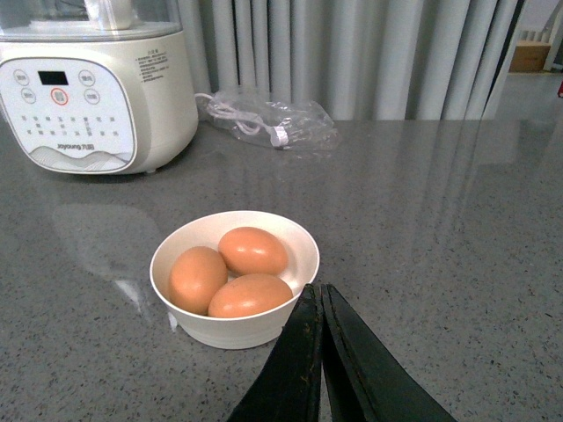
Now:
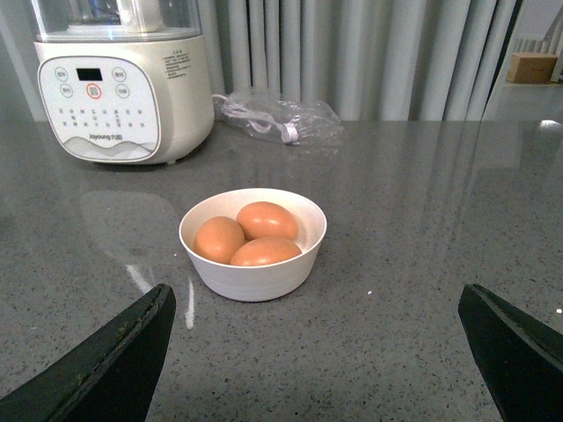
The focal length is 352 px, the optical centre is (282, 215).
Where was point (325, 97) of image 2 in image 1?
[317, 94]
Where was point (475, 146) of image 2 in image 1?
[476, 149]
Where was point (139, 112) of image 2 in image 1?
[111, 119]
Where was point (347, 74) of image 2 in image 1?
[340, 71]
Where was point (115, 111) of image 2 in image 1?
[85, 118]
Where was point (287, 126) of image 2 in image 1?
[276, 129]
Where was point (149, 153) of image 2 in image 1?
[124, 164]
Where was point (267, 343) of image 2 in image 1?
hidden
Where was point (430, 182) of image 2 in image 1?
[431, 193]
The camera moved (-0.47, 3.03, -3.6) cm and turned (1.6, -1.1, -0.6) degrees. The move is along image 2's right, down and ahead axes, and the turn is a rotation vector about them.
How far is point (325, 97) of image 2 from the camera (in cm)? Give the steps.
In image 1: (317, 94)
Lens distortion: small
With the camera's turn undone = (317, 94) rotated by (-1.6, 1.1, 0.6) degrees = (325, 105)
Disparity in y = 105 - 97 = 8 px, too small to triangulate
Depth ≈ 71.0 cm
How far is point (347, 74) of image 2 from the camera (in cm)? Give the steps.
In image 1: (340, 71)
Lens distortion: small
With the camera's turn undone = (340, 71) rotated by (-1.6, 1.1, 0.6) degrees = (348, 83)
Disparity in y = 83 - 74 = 9 px, too small to triangulate
Depth ≈ 67.7 cm
